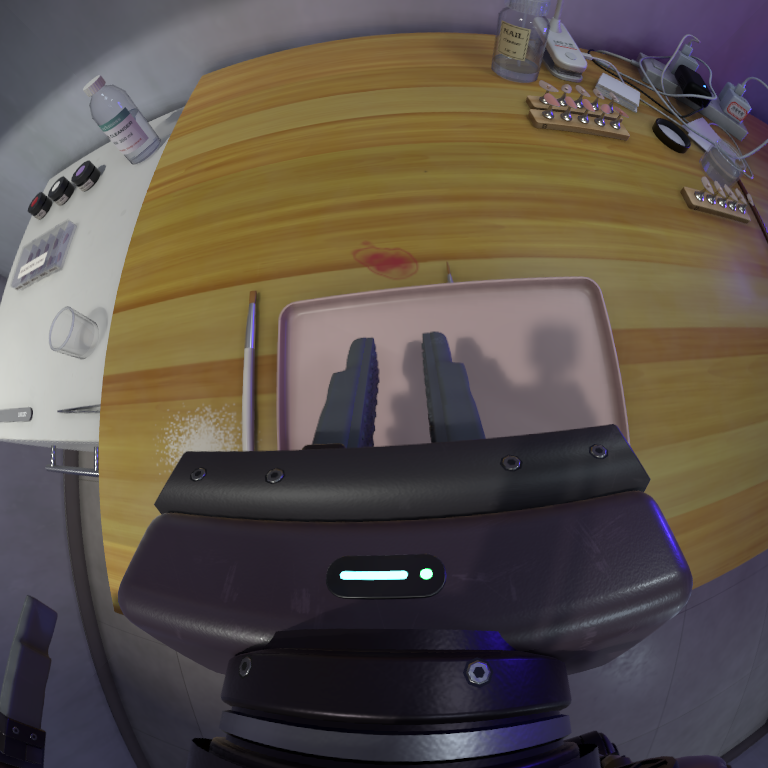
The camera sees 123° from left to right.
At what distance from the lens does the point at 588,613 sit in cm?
4.0

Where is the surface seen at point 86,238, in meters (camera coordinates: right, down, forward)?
(-0.433, -0.212, 0.361)

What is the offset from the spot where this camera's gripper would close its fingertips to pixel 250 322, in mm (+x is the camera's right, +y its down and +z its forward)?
(-103, -30, 77)

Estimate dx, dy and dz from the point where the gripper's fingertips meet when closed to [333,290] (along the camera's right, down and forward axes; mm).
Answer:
(-43, -53, 84)

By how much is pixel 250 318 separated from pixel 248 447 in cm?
9.1

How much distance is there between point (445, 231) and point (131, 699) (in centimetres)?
191.0

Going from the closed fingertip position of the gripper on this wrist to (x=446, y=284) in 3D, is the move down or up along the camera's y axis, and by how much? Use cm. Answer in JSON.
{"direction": "up", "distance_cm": 4.9}

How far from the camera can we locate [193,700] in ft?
2.650

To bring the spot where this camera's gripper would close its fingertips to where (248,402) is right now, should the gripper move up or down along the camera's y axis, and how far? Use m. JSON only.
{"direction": "down", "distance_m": 0.026}

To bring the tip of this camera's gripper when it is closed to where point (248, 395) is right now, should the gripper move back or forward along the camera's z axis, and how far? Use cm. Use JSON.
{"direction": "forward", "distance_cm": 6.5}

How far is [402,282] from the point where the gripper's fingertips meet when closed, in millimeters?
100

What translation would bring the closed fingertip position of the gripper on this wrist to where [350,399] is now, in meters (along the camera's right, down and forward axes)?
(-0.018, 0.019, -0.045)

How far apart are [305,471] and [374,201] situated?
251 mm

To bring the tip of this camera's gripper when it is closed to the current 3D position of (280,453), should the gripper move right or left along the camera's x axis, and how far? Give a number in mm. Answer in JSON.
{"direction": "left", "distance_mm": 31}

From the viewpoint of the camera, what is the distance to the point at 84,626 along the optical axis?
81.1cm

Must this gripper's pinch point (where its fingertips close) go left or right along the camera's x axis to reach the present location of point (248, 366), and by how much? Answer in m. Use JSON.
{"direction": "left", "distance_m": 0.100}

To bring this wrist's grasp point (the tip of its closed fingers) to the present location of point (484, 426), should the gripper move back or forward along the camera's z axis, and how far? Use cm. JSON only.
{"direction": "forward", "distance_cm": 4.4}

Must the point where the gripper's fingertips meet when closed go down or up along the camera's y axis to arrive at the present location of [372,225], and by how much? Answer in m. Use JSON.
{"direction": "up", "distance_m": 0.108}

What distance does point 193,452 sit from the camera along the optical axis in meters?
0.083

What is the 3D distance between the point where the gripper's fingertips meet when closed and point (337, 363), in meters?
0.075
